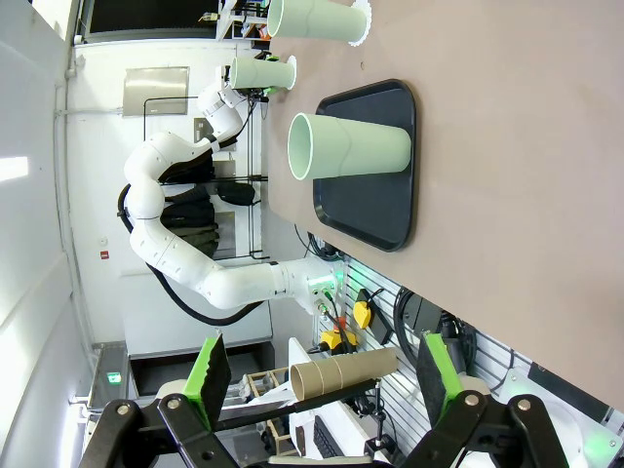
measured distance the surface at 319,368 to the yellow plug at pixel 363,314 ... 0.7 feet
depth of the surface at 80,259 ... 12.9 feet
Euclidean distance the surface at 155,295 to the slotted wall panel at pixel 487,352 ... 14.8 feet
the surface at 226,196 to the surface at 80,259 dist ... 7.2 feet
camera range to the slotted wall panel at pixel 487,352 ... 1.8 feet
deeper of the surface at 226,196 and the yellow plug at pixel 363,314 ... the surface at 226,196
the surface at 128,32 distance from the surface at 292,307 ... 13.5 feet
